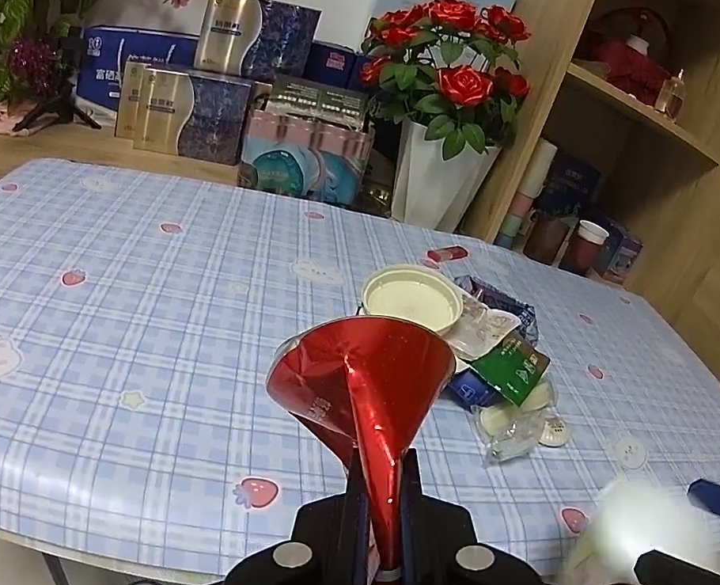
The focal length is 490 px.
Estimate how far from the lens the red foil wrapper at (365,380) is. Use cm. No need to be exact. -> That's 12 centimeters.
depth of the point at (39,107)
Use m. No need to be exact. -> Close to 0.84 meters.
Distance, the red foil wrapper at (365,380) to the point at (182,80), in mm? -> It comes to 880 millimeters.
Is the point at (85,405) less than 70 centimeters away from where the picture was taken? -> yes
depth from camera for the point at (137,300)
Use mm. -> Roughly 430 millimeters.
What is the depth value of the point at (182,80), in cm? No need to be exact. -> The point at (182,80) sits about 81 centimeters away.
